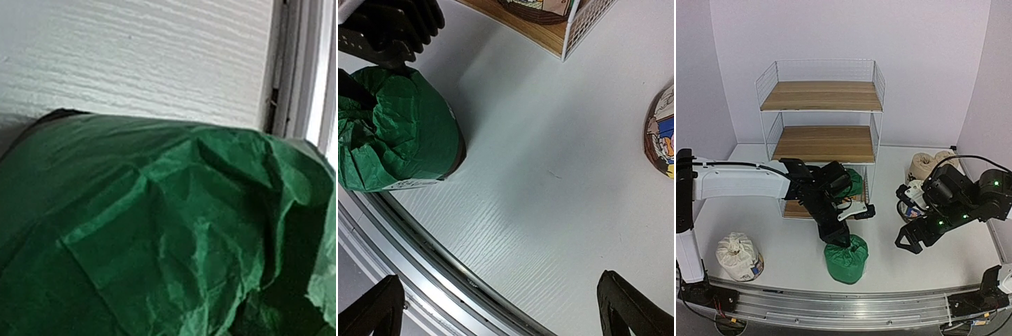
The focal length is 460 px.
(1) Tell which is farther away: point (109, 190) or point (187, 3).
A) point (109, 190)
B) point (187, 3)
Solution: B) point (187, 3)
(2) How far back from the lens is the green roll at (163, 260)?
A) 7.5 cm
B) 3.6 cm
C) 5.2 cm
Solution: A) 7.5 cm
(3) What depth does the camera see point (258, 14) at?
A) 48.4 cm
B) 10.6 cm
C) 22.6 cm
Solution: C) 22.6 cm
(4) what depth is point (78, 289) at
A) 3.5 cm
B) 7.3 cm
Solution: B) 7.3 cm
